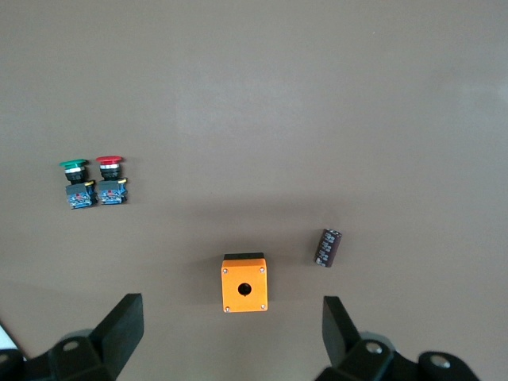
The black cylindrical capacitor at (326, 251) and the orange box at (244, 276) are 5.9 in apart.
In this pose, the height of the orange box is 2.5 in.
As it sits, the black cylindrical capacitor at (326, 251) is 1.0 in tall.
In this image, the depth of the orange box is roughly 19.4 in.
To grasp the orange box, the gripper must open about 2.8 in.
